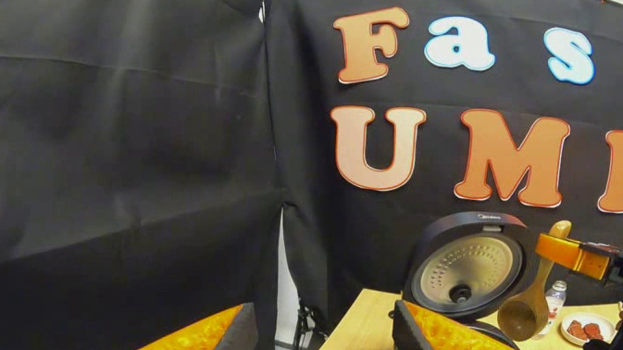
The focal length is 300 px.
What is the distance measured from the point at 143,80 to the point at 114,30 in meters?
0.164

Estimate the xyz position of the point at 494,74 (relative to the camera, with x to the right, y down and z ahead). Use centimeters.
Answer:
(57.2, -36.4, 75.0)

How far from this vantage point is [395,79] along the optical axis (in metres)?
0.895

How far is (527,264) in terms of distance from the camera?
37.9 centimetres

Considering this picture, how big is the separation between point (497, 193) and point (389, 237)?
0.401m

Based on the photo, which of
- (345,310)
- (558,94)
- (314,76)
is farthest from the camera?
(345,310)

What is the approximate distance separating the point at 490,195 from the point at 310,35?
89.8cm

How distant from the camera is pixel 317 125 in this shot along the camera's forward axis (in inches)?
42.24

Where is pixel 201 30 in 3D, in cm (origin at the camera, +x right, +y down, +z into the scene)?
(-33.2, -49.3, 74.4)

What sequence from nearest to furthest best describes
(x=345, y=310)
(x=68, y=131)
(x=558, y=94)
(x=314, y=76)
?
(x=68, y=131)
(x=558, y=94)
(x=314, y=76)
(x=345, y=310)

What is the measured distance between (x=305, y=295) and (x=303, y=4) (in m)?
1.391

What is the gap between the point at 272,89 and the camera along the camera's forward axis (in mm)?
1067

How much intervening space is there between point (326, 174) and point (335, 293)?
1.968ft

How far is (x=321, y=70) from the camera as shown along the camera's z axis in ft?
3.291

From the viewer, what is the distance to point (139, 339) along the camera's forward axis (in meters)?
0.521

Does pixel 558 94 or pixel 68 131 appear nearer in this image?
pixel 68 131

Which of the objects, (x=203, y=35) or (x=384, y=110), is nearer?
(x=203, y=35)

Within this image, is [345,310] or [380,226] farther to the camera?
[345,310]

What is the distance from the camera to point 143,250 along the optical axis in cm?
56.7

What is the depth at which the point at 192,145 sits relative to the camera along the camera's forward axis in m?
0.733

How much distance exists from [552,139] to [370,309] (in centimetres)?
81.9

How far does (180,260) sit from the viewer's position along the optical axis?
66.9 cm

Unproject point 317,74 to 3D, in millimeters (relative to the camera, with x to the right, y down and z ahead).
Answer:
(22, -419, 1027)
